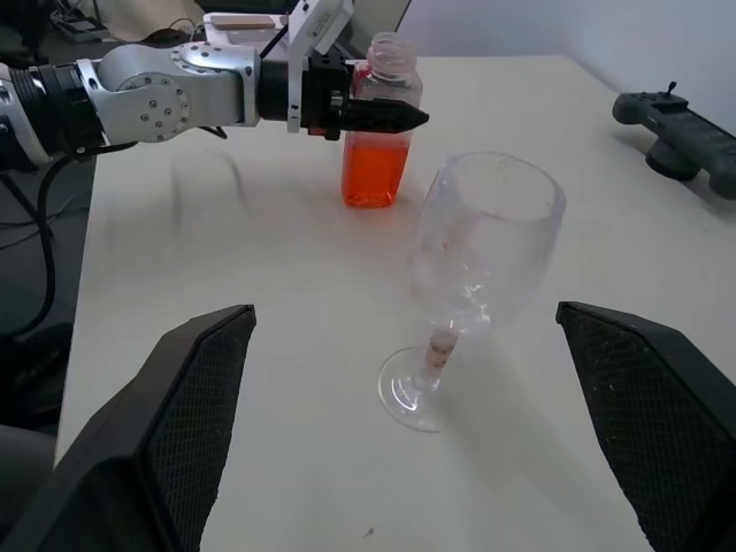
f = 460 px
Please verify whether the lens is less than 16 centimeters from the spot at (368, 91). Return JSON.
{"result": false}
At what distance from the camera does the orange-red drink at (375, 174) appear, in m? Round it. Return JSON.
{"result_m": 0.43}
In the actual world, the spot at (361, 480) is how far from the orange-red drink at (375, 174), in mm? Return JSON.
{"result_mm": 273}
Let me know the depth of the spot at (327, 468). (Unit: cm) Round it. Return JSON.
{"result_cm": 28}
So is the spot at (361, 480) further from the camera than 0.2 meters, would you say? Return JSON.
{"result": true}
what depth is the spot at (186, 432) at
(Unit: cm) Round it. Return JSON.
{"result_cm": 7}
